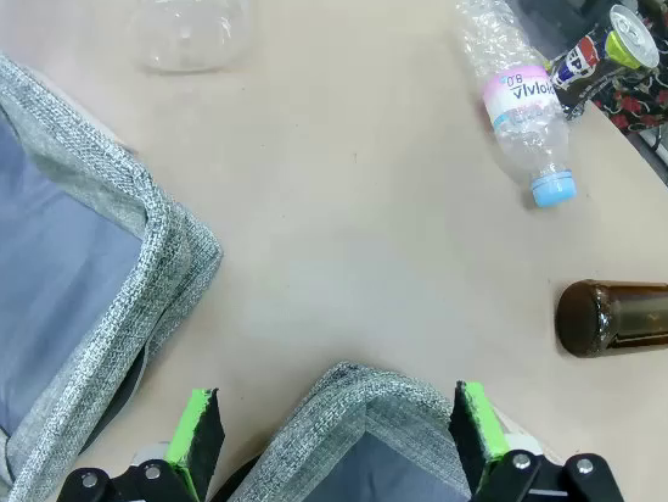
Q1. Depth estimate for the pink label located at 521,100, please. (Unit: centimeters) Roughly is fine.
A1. 27 centimeters

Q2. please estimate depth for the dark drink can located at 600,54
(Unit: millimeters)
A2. 249 millimeters

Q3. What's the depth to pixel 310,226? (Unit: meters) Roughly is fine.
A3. 0.28 meters

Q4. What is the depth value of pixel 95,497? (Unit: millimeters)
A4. 75 millimeters

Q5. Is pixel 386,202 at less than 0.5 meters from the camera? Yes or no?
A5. Yes

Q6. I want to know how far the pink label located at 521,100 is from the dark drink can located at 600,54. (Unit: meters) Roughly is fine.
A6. 0.07 meters

